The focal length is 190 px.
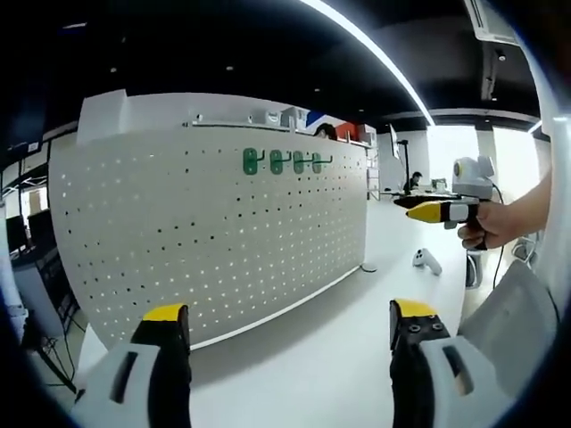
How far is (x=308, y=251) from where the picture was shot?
0.40m

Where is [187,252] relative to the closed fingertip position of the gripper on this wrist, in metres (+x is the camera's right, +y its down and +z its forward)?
(-0.146, 0.001, 0.125)

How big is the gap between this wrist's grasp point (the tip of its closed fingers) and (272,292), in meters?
0.26

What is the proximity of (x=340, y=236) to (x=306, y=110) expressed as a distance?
150.79 inches

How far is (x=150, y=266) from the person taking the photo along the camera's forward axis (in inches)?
8.41

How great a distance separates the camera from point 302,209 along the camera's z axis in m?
0.38

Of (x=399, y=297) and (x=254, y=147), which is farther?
(x=399, y=297)

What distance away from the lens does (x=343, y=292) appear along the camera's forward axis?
17.28 inches

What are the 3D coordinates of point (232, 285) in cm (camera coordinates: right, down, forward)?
(-9.6, 11.7, 30.2)

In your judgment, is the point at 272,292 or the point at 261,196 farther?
the point at 272,292

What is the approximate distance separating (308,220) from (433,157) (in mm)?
5601

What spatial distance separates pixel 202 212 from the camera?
25.7 cm

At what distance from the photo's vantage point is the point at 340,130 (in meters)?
4.02

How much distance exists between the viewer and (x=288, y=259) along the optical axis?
0.37 meters

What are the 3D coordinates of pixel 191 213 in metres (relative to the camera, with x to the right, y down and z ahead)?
(-0.139, -0.006, 0.247)

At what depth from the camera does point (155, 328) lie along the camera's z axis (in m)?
0.06

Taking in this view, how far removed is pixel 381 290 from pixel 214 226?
1.393 feet

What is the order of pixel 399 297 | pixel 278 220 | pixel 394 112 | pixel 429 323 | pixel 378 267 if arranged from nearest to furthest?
pixel 429 323
pixel 278 220
pixel 399 297
pixel 378 267
pixel 394 112

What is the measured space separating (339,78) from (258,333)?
3.63m

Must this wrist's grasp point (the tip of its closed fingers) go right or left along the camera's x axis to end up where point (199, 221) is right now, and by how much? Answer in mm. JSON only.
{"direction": "left", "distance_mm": 127}

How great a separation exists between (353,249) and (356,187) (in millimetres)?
179

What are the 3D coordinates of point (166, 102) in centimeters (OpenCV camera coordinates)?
(-175.0, -165.4, 192.0)

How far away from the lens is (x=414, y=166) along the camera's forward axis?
4400mm

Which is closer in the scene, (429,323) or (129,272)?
(429,323)

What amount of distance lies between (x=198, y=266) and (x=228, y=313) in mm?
112

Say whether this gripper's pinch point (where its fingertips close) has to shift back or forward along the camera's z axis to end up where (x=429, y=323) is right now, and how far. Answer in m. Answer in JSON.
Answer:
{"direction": "back", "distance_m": 0.059}

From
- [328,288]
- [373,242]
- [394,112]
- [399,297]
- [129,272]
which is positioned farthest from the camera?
[394,112]
